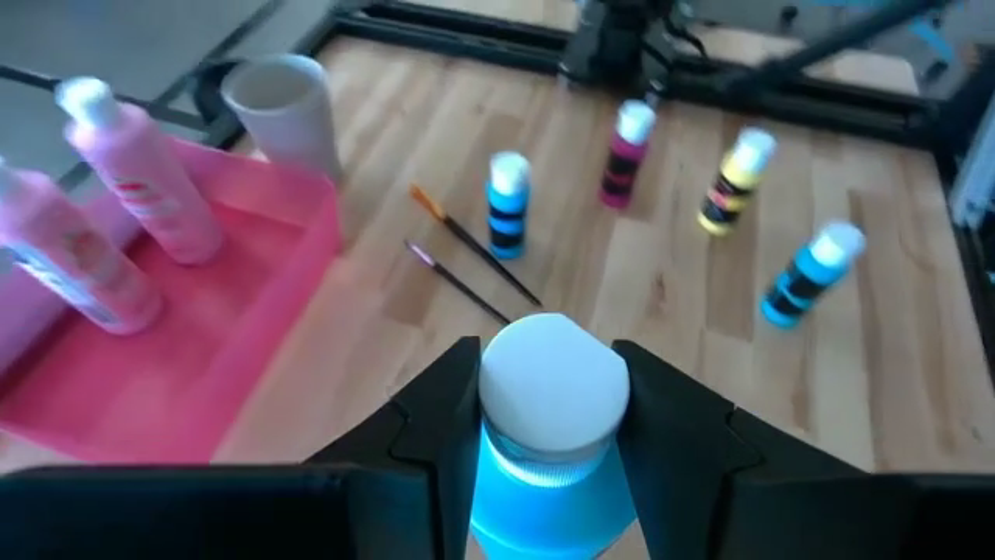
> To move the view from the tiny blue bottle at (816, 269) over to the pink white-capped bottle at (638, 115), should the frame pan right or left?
left
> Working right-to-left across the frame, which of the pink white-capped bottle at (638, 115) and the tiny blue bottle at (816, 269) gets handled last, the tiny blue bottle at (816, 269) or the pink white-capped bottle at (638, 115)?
the pink white-capped bottle
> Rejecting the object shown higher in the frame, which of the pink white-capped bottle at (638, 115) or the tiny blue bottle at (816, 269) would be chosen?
the tiny blue bottle
